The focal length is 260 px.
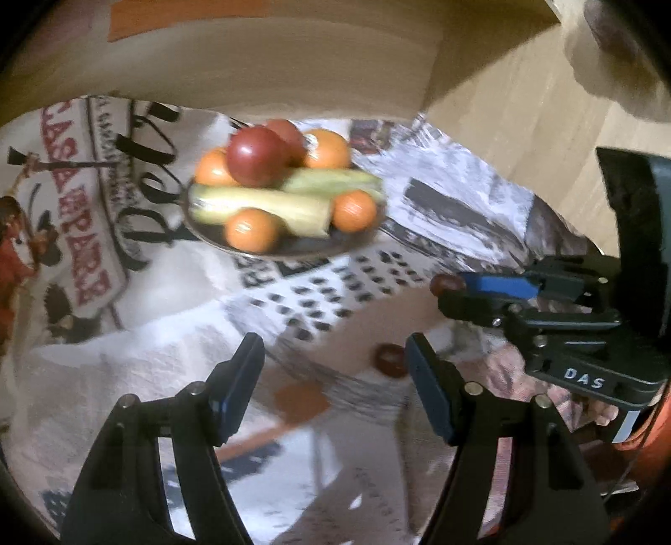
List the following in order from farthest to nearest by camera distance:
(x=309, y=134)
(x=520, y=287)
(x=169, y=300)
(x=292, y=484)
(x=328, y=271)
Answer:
(x=309, y=134)
(x=328, y=271)
(x=169, y=300)
(x=520, y=287)
(x=292, y=484)

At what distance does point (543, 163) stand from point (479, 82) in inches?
6.57

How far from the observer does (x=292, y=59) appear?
265mm

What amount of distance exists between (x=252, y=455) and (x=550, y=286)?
0.664 feet

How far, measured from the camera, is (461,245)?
0.246 m

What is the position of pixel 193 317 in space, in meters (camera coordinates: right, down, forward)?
(-0.094, 0.032, 0.151)

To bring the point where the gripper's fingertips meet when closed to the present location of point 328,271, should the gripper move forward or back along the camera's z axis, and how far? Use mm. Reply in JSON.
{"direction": "forward", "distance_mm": 65}

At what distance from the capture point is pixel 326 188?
0.211 meters

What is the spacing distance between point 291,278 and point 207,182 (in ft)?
0.366

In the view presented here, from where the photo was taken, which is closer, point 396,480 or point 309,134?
point 396,480

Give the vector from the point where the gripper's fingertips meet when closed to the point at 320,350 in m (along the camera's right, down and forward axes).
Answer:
(-0.009, 0.014, 0.021)

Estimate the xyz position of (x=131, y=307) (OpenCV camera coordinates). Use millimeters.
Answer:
(-148, 27, 143)

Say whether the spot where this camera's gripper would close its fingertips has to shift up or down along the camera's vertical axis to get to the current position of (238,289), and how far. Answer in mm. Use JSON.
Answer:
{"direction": "up", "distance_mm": 21}

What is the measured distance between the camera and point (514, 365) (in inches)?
5.77

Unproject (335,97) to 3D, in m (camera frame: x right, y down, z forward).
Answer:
(0.000, -0.273, 0.342)

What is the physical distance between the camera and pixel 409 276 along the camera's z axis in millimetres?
205

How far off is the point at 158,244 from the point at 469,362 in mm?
261

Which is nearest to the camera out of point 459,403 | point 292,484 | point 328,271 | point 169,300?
point 459,403

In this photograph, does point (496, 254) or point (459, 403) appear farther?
point (496, 254)

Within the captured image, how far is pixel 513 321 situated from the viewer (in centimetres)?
10.1

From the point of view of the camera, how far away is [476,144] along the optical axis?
0.343 meters

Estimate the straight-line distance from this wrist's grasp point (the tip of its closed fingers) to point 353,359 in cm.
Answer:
3.0

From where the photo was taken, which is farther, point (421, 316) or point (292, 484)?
point (421, 316)

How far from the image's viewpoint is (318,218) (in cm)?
18.5

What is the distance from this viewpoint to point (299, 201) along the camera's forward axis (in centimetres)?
18.6

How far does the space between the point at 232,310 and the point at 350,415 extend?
100mm

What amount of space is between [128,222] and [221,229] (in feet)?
0.393
